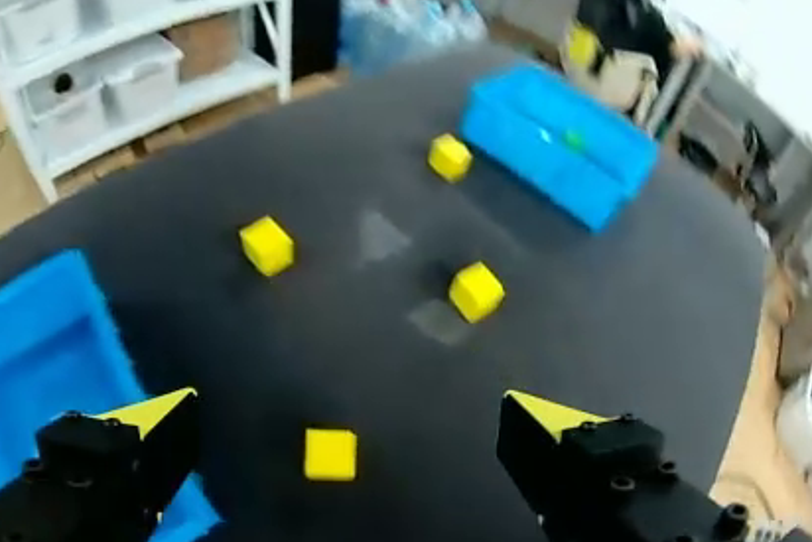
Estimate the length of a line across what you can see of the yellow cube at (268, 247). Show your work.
True span ~ 4.8 cm
Edge pixels: (251, 225), (285, 268)
Span in the image = sqrt((285 - 251)**2 + (268 - 225)**2) = 55 px
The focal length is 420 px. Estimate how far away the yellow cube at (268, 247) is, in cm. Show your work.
Distance from the camera = focal length * true span / span in the image = 420 * 4.8 / 55 = 36.7 cm
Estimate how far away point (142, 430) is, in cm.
7.5
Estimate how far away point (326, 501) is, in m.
0.244
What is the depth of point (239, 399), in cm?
28.5
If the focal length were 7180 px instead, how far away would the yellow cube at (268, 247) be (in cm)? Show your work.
Distance from the camera = focal length * true span / span in the image = 7180 * 4.8 / 55 = 626.6 cm
